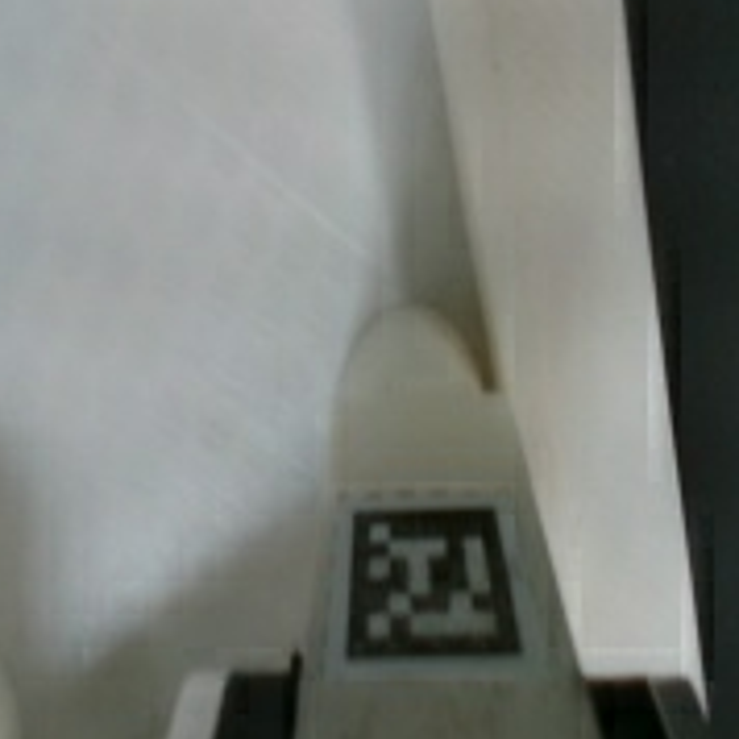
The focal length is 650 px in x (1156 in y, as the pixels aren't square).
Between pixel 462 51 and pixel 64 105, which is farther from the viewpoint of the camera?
pixel 64 105

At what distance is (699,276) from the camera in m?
0.140

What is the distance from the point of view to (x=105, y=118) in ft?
0.433

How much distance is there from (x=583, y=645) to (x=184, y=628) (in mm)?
88

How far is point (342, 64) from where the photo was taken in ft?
0.427

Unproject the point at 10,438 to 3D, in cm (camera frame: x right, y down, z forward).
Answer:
(-7.7, 0.8, 14.4)

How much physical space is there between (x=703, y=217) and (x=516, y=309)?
53 mm

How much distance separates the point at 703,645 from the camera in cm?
15.6

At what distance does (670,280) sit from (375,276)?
64mm

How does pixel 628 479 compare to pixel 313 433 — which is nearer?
pixel 628 479

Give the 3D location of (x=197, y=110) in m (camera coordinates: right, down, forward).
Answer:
(-0.034, -0.029, 0.132)

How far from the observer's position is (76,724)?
157mm

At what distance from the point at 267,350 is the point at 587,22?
0.241 ft

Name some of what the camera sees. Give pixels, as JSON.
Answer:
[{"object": "leg", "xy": [425, 479]}]

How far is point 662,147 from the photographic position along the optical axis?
0.442 ft

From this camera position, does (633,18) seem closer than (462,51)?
No

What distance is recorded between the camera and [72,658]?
0.154m

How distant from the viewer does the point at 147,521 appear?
14.8 centimetres
